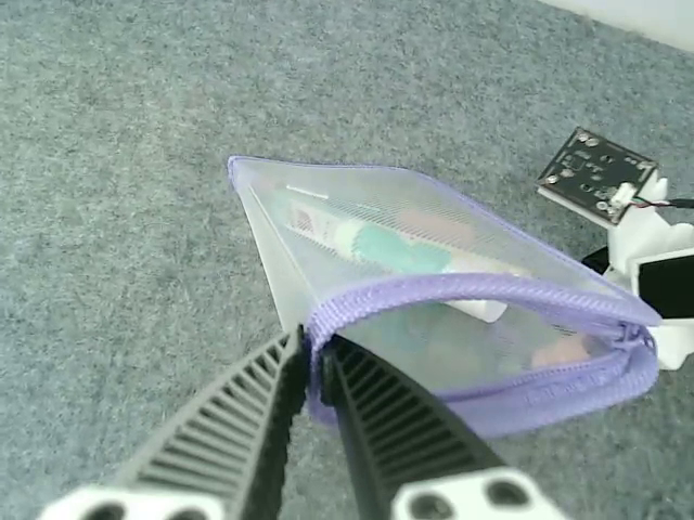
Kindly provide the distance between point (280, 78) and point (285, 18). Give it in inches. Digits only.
2.0
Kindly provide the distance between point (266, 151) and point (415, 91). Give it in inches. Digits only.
4.7
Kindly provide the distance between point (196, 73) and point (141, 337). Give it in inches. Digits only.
6.8
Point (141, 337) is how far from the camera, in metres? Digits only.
0.269
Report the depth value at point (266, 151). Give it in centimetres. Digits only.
31.6
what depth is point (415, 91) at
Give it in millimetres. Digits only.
353
